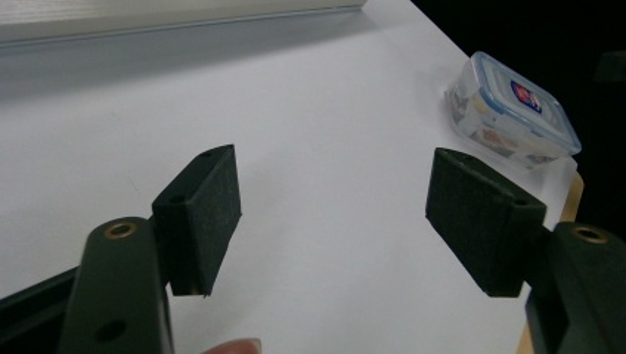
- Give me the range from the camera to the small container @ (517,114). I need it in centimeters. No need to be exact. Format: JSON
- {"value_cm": 29}
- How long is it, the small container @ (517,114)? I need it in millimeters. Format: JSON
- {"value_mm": 133}
